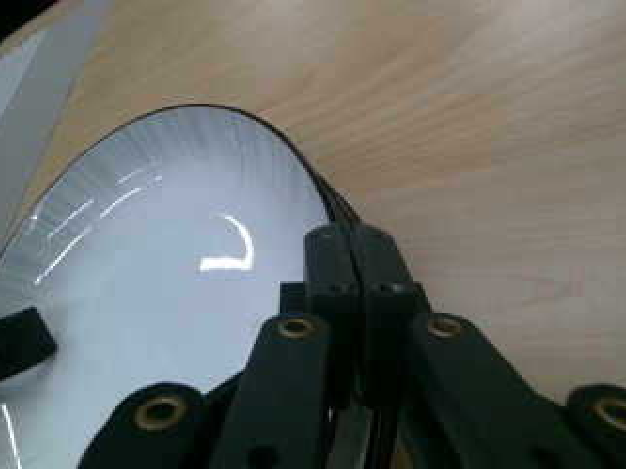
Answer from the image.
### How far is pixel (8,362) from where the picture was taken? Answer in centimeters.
About 17.0 centimetres from the camera.

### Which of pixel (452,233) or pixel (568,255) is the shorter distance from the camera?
Pixel (568,255) sits closer.

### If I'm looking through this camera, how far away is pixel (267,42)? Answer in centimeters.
It's about 26.8 centimetres away.

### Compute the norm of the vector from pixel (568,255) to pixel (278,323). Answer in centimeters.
Looks like 10.4 centimetres.

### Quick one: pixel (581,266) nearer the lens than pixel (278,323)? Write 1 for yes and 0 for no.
0

